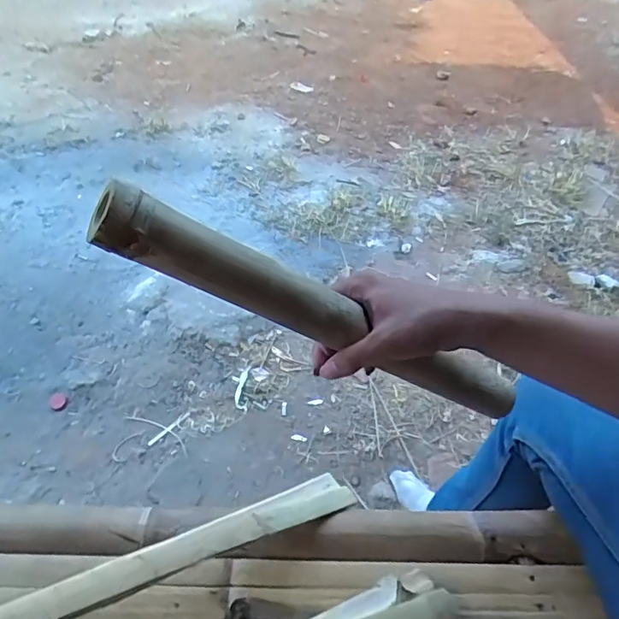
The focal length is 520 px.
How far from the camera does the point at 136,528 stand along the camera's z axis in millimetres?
500

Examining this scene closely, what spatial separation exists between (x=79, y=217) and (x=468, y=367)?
1.587 meters

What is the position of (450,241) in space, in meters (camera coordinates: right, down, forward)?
(0.476, -0.228, 1.748)

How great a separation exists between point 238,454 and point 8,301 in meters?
0.837

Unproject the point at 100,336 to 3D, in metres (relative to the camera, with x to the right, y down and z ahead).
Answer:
(-0.576, 0.074, 1.434)

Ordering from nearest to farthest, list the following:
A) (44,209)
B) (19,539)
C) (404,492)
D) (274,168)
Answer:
(19,539) < (404,492) < (44,209) < (274,168)

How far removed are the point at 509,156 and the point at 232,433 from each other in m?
1.677

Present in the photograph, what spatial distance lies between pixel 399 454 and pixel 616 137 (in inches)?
78.15

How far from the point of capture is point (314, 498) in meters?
0.524

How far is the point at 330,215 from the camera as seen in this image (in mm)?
1779

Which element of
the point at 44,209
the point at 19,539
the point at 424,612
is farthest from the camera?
the point at 44,209

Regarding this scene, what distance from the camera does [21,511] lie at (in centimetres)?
50.8

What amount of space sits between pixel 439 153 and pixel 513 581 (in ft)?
6.368

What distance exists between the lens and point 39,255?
64.44 inches

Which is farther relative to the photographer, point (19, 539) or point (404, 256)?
point (404, 256)

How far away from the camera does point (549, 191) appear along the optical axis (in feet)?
6.648

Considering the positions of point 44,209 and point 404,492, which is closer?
point 404,492

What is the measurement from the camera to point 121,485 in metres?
1.164

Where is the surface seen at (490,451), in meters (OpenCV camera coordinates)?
(0.242, 0.190, 0.695)

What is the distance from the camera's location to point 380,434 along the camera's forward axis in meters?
1.273

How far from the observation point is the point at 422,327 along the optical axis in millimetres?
383

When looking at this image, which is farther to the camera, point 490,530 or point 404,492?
point 404,492

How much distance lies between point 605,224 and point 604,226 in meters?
0.017
